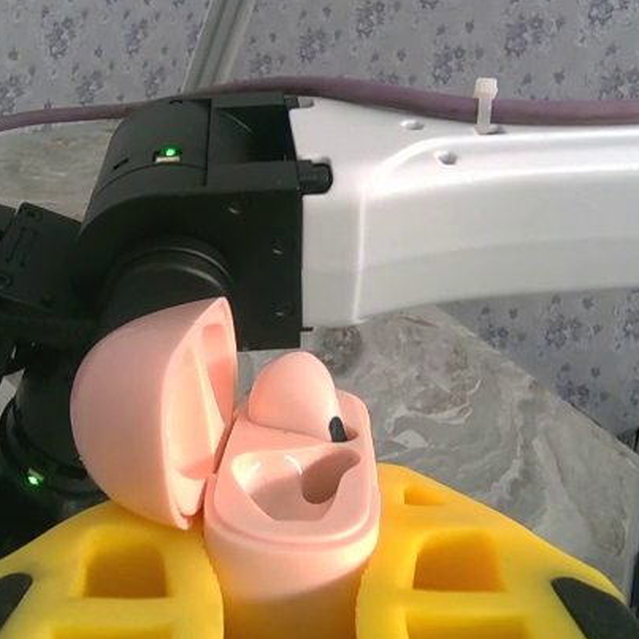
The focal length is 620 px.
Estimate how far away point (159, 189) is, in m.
0.16
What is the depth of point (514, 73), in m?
0.70
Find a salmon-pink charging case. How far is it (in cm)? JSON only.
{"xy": [283, 497], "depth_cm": 7.8}
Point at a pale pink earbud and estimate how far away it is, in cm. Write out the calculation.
Pixel: (294, 398)
Edges: (253, 382), (337, 401)
Span in pixels = √((337 - 253)² + (401 - 382)²) = 86 px
True span ≈ 1.2 cm
Distance = focal length × true span / span in pixels = 620 × 1.2 / 86 = 8.7 cm
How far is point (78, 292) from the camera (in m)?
0.18
